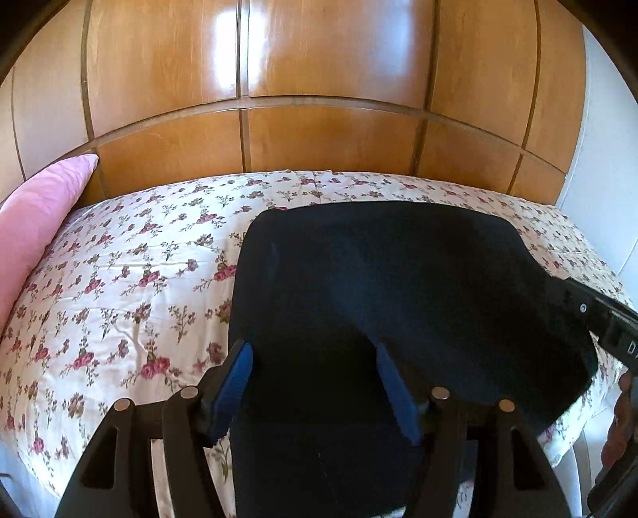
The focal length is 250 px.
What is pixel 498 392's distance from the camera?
0.115 meters

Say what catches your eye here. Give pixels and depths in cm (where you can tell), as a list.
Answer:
- pink pillow [43, 215]
- flowered bedspread [139, 259]: 25.9 cm

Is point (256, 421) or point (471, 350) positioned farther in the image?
point (471, 350)

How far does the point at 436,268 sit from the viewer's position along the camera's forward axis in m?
0.173

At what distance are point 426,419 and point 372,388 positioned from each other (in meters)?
0.059

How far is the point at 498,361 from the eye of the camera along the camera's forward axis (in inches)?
5.06

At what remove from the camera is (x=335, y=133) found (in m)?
0.452

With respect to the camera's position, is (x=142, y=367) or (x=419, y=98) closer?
(x=142, y=367)

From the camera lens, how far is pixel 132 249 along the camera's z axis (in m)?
0.274

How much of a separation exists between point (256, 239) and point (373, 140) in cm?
42.4

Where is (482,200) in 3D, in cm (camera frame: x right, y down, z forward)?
(38.7, -17.8, 45.1)

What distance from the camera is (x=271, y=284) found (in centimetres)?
16.2

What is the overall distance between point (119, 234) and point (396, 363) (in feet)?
1.386

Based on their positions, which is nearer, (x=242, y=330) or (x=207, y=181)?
(x=242, y=330)

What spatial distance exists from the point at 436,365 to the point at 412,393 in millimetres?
70

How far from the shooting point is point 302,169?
0.500m

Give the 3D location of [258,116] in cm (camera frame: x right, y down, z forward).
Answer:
(-11.2, -32.3, 40.5)

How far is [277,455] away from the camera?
0.095m
